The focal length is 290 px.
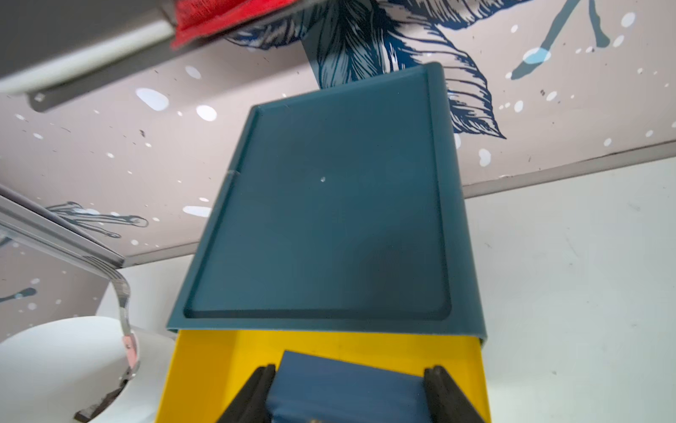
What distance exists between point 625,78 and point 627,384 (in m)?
0.324

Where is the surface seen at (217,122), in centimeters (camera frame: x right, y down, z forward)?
(-15.9, -11.0, 38.7)

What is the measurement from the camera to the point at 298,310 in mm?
158

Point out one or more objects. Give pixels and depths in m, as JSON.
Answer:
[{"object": "blue binder clip", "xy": [349, 401], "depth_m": 0.078}]

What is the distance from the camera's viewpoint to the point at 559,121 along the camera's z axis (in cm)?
38.0

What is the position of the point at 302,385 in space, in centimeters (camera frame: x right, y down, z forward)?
(-1.0, 4.6, 8.1)

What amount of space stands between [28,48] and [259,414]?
189mm

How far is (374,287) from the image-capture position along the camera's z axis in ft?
0.494

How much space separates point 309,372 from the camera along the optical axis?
0.275ft

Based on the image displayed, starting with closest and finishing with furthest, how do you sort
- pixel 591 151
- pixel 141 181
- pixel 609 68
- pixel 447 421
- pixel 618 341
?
pixel 447 421 < pixel 618 341 < pixel 609 68 < pixel 591 151 < pixel 141 181

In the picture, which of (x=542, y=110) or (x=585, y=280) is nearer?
(x=585, y=280)

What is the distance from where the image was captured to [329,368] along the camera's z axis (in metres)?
0.085

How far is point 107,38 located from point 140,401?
34.0cm

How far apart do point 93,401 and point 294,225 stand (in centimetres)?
38.4

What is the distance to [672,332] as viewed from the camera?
10.47 inches

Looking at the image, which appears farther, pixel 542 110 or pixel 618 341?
pixel 542 110

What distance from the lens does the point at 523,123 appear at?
38.5 centimetres

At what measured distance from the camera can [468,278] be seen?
13.8cm
